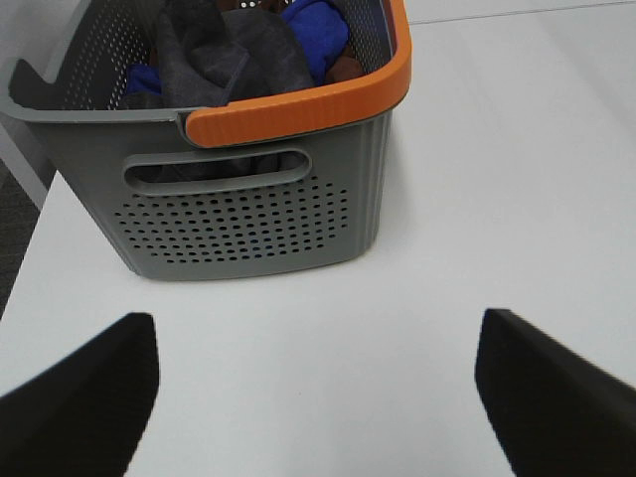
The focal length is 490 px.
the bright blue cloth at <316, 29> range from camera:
0.528 metres
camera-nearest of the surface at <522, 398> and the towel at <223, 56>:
the surface at <522, 398>
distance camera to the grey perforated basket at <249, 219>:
0.367 metres
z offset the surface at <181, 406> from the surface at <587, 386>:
0.282 metres
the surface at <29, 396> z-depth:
0.080 metres
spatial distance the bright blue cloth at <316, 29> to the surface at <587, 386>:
0.502 metres
